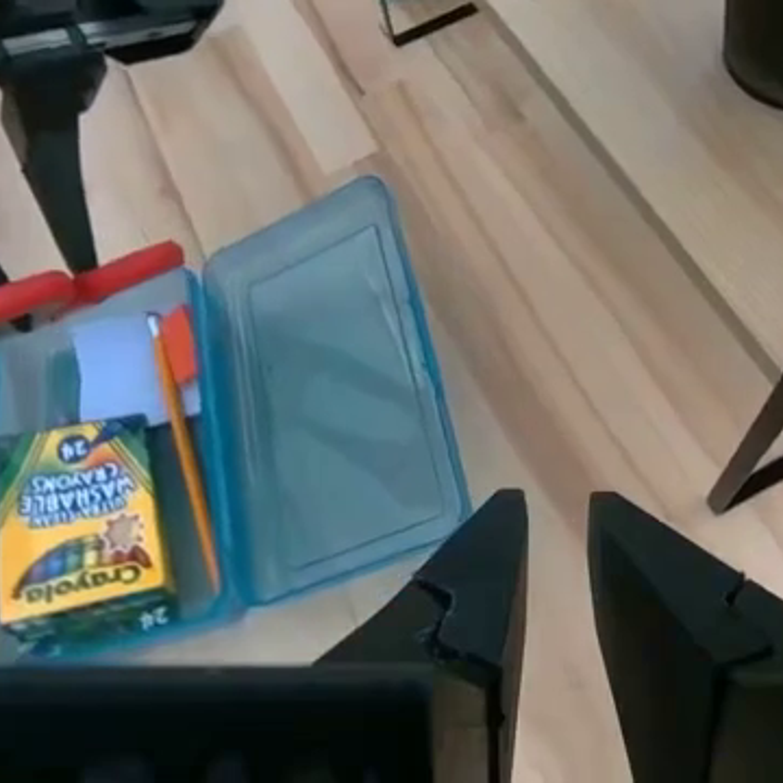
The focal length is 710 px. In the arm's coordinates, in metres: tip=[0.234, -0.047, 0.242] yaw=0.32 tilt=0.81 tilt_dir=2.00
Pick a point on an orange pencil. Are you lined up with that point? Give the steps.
Orange pencil: pixel (183, 444)
Spot straight below the gripper: (580, 667)
Gap right in the image ≈ -0.214 m
Gap up in the image ≈ 0.115 m
Image right, in the arm's axes = (cos(yaw), sin(yaw)) = (cos(0.32), sin(0.32)) = (0.949, 0.315)
Image up, in the arm's axes = (-sin(yaw), cos(yaw)) = (-0.315, 0.949)
Move = gap right * image right + gap up * image up = -0.214 * (0.949, 0.315) + 0.115 * (-0.315, 0.949) = (-0.239, 0.042) m
New position = tip + move = (0.234, -0.047) + (-0.239, 0.042) = (-0.005, -0.005) m
Length of the move = sqrt((-0.239)^2 + 0.042^2) = 0.243 m
Lined up (within 0.02 m)? 0.243 >= 0.02, so no
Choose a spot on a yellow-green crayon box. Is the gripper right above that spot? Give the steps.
Yellow-green crayon box: pixel (79, 523)
Spot straight below the gripper: (580, 667)
Gap right in the image ≈ -0.245 m
Gap up in the image ≈ 0.064 m
Image right, in the arm's axes = (cos(yaw), sin(yaw)) = (cos(0.32), sin(0.32)) = (0.949, 0.315)
Image up, in the arm's axes = (-sin(yaw), cos(yaw)) = (-0.315, 0.949)
Move = gap right * image right + gap up * image up = -0.245 * (0.949, 0.315) + 0.064 * (-0.315, 0.949) = (-0.253, -0.016) m
New position = tip + move = (0.234, -0.047) + (-0.253, -0.016) = (-0.019, -0.063) m
Length of the move = sqrt((-0.253)^2 + (-0.016)^2) = 0.254 m
Lined up (within 0.02 m)? 0.254 >= 0.02, so no
